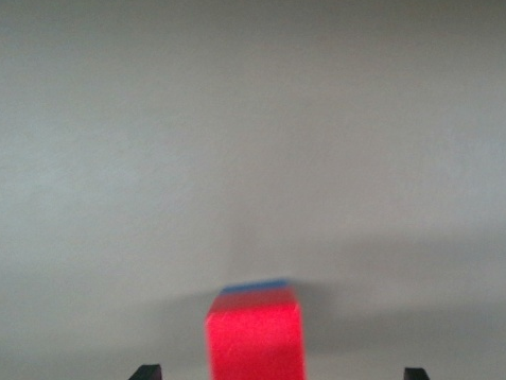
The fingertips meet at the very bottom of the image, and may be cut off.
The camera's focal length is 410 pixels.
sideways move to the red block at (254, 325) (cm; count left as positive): 2.1
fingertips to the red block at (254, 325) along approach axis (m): 0.059
